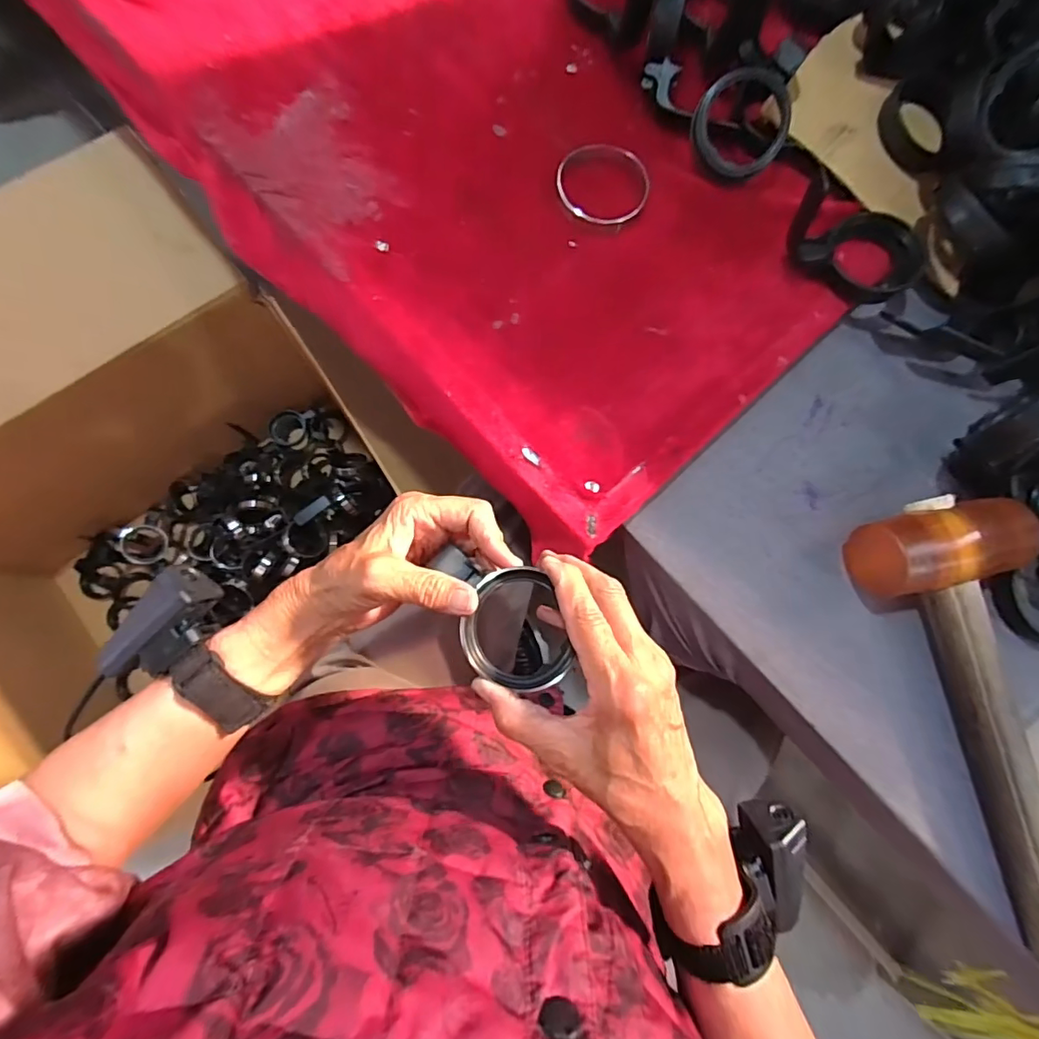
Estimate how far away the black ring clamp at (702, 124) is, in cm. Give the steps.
Edge pixels: (741, 66), (741, 182)
Physical size ≈ 8.8 cm
Size in pixels = 182 − 66 = 116 px
Focal length ≈ 520 px
Depth = focal length × physical size / size in pixels = 520 × 8.8 / 116 = 39.4 cm
